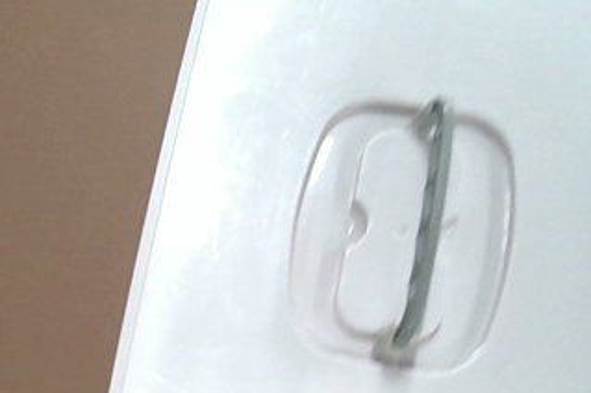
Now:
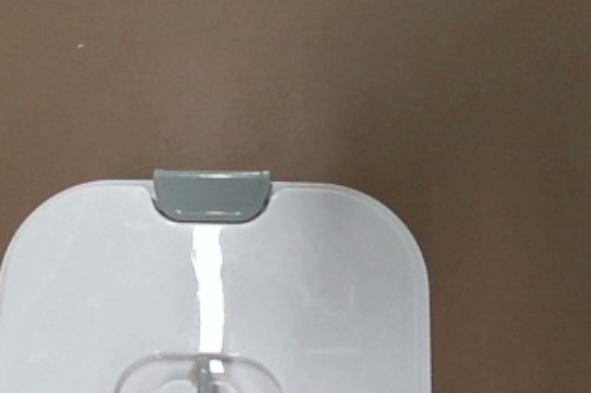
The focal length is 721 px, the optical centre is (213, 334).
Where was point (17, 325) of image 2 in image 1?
[217, 52]
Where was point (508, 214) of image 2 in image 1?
out of view
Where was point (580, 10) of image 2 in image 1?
out of view
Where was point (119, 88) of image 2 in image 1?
out of view
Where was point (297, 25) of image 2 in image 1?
out of view
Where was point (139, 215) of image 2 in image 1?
out of view
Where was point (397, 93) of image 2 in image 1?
out of view
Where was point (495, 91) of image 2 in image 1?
out of view
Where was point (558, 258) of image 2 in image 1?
out of view
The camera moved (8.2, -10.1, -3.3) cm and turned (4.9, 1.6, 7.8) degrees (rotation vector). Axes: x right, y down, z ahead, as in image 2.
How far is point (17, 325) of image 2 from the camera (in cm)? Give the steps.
In image 1: (217, 52)
Lens distortion: small
Corrected for the turn = (217, 52) rotated by (-4.9, -1.6, -7.8) degrees = (164, 124)
Disparity in y = 124 - 325 = -201 px
Pixels from centre = 124 - 334 = -210 px
Depth = (focal length × move down - pixels from centre × move ahead) / disparity = (721 × (-10.1) - (-210) × (-3.3)) / (-201) = (-7282.1 - 693) / (-201) = -7975.1 / (-201) = 39.7 cm
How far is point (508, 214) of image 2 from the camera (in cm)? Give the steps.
In image 1: out of view, so can't triangulate
Estimated depth ≈ 53.7 cm
